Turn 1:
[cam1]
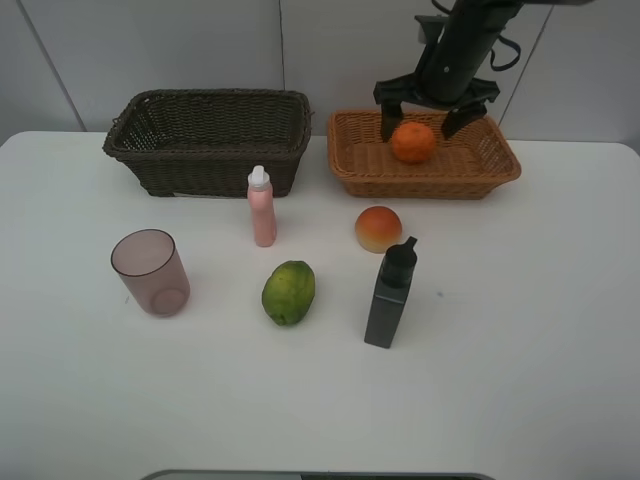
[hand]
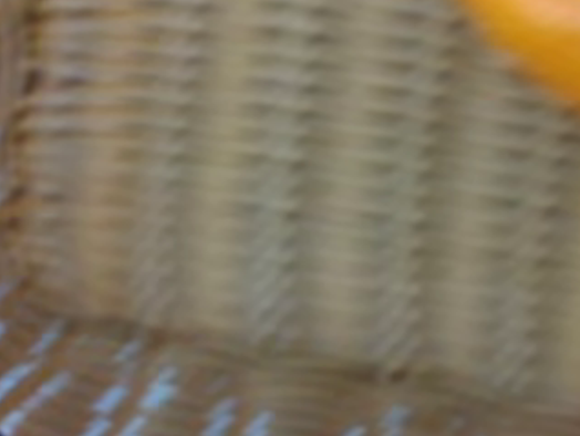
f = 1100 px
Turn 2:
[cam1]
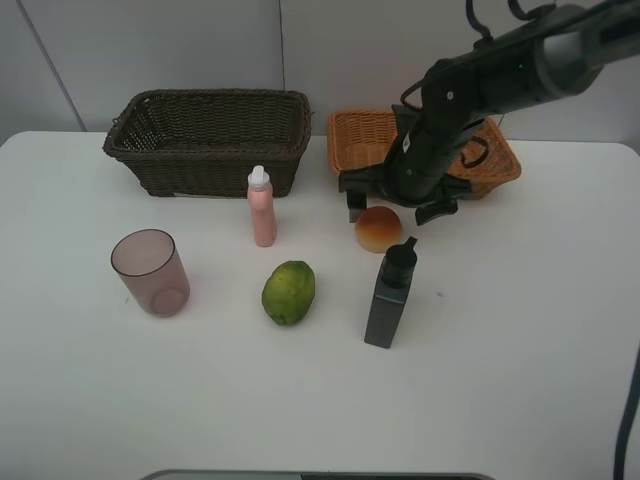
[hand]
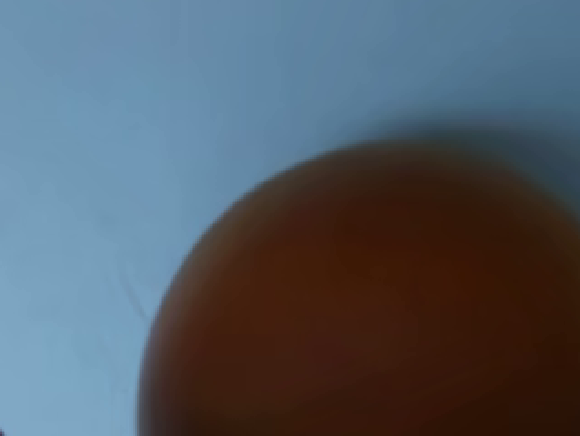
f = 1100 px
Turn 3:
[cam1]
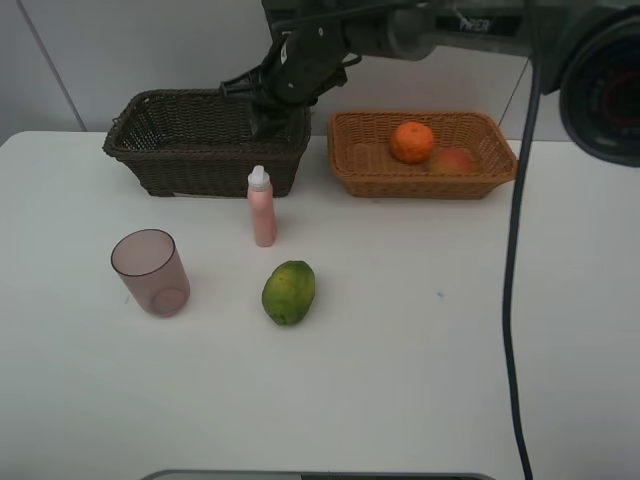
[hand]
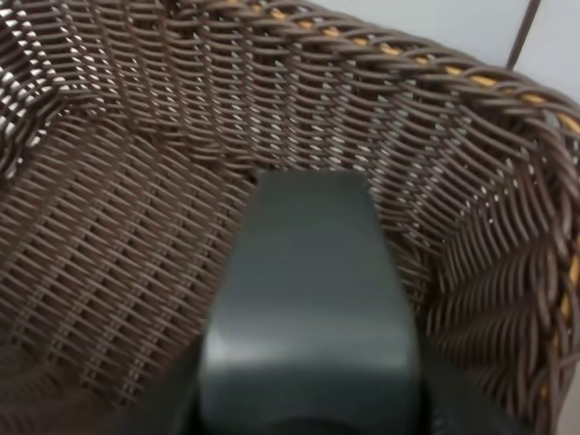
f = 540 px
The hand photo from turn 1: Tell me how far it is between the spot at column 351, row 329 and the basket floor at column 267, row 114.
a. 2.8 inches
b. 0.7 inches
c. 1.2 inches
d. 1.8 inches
d
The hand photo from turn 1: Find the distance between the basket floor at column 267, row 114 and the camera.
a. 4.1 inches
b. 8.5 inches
b
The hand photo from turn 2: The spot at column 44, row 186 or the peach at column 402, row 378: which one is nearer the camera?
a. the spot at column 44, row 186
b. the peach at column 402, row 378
b
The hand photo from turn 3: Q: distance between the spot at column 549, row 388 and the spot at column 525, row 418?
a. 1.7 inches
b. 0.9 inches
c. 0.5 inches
c
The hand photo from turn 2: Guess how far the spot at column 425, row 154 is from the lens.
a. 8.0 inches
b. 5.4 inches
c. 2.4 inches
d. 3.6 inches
b
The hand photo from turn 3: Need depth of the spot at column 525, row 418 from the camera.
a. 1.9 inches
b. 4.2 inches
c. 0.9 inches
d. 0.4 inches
b
